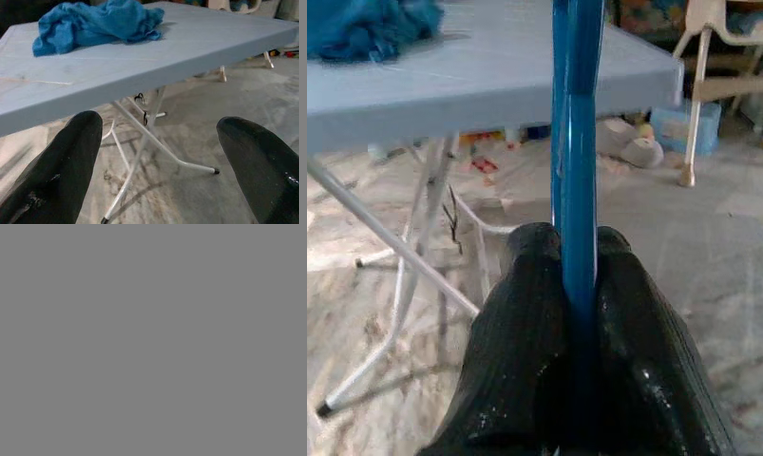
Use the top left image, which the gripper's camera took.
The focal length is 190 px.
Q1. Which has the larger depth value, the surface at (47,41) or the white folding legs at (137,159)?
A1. The white folding legs at (137,159)

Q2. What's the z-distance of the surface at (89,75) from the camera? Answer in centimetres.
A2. ~32.9 centimetres

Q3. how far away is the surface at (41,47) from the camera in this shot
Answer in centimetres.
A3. ~43.0 centimetres

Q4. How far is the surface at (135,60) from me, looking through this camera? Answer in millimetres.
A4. ~360 millimetres

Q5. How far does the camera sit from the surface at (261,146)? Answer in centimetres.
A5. ~6.9 centimetres

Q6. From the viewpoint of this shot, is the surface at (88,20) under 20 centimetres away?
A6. Nope

